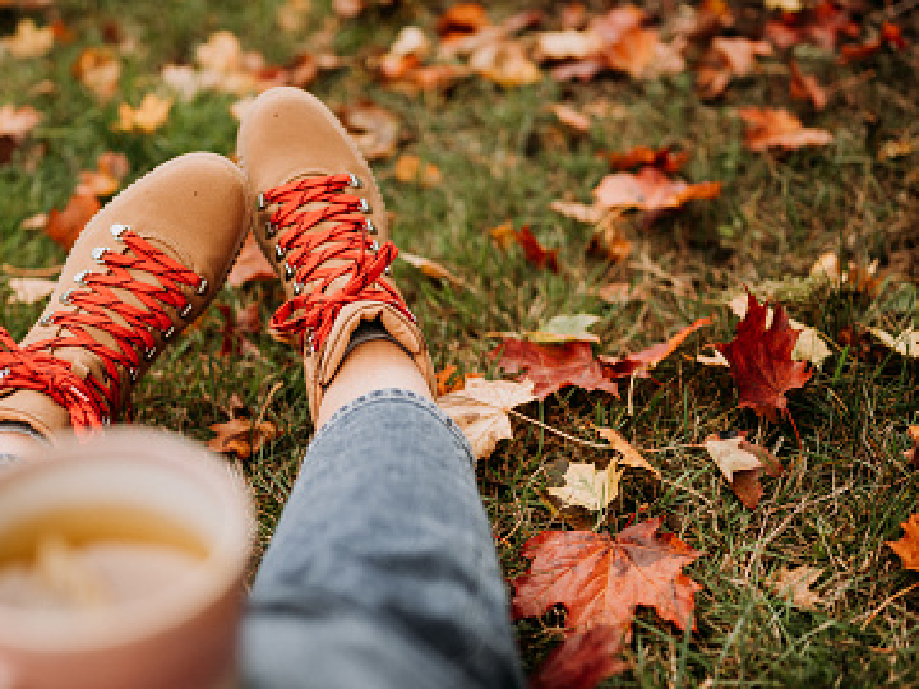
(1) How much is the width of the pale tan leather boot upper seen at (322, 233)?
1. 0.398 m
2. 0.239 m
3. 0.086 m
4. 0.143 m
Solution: 3
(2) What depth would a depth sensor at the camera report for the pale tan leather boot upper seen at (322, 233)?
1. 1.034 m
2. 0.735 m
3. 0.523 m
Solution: 2
